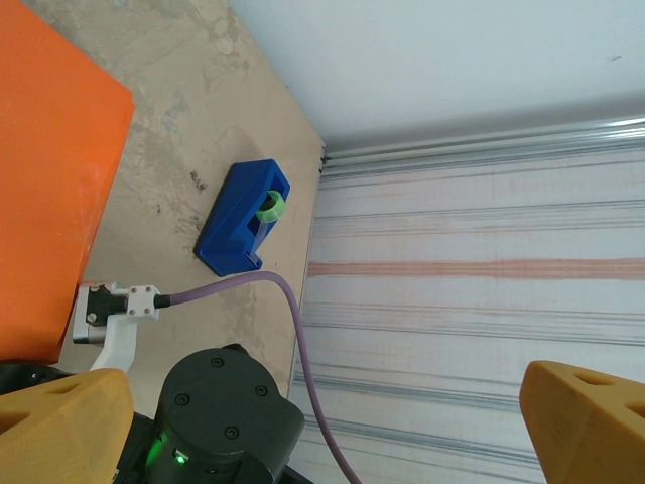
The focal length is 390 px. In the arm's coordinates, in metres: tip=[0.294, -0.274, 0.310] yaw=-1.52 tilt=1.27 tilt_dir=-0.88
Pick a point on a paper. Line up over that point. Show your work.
Paper: pixel (45, 182)
Where the gripper would land: left of the image
Offset right in the image ≈ 0.063 m
Offset up in the image ≈ 0.092 m
Image right, in the arm's axes = (cos(yaw), sin(yaw)) = (cos(-1.52), sin(-1.52)) = (0.051, -0.999)
Image up, in the arm's axes = (-sin(yaw), cos(yaw)) = (0.999, 0.051)
Move = offset right * image right + offset up * image up = 0.063 * (0.051, -0.999) + 0.092 * (0.999, 0.051) = (0.095, -0.058) m
Target = tip + move = (0.294, -0.274) + (0.095, -0.058) = (0.389, -0.332) m
Distance to move = sqrt(0.095^2 + (-0.058)^2) = 0.111 m
Lined up before the move (within 0.02 m)? 0.111 >= 0.02, so no
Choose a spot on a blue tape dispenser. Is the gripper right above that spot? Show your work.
Blue tape dispenser: pixel (242, 217)
Where the gripper would land: left of the image
Offset right in the image ≈ 0.311 m
Offset up in the image ≈ 0.120 m
Image right, in the arm's axes = (cos(yaw), sin(yaw)) = (cos(-1.52), sin(-1.52)) = (0.051, -0.999)
Image up, in the arm's axes = (-sin(yaw), cos(yaw)) = (0.999, 0.051)
Move = offset right * image right + offset up * image up = 0.311 * (0.051, -0.999) + 0.120 * (0.999, 0.051) = (0.136, -0.305) m
Target = tip + move = (0.294, -0.274) + (0.136, -0.305) = (0.430, -0.579) m
Distance to move = sqrt(0.136^2 + (-0.305)^2) = 0.334 m
Lined up (within 0.02 m)? 0.334 >= 0.02, so no
